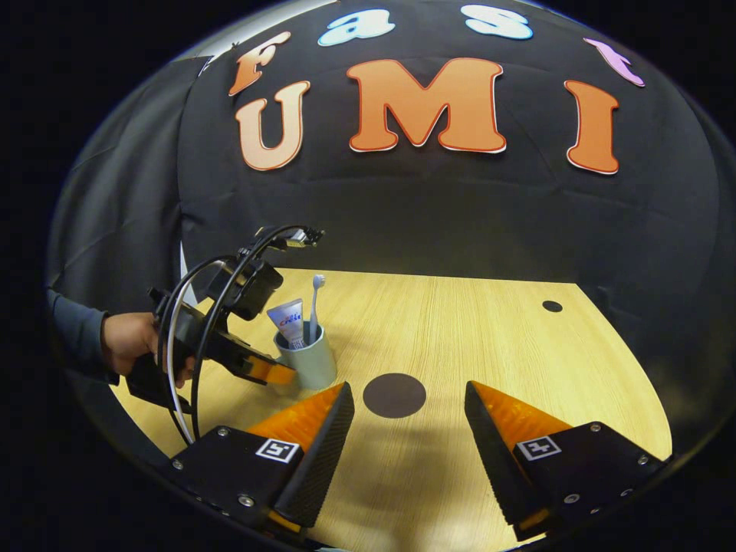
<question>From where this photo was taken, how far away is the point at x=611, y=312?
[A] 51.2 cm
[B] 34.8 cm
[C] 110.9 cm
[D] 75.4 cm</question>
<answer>A</answer>
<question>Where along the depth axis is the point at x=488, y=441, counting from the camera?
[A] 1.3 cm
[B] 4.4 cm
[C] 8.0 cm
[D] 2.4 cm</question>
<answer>C</answer>
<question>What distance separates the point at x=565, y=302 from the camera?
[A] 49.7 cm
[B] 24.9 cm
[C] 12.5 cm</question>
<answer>A</answer>
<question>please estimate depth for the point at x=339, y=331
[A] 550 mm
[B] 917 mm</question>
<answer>A</answer>
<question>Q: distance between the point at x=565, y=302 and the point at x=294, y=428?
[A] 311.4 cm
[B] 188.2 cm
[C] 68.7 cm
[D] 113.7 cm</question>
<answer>C</answer>
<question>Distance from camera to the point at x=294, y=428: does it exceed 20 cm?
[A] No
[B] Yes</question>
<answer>A</answer>
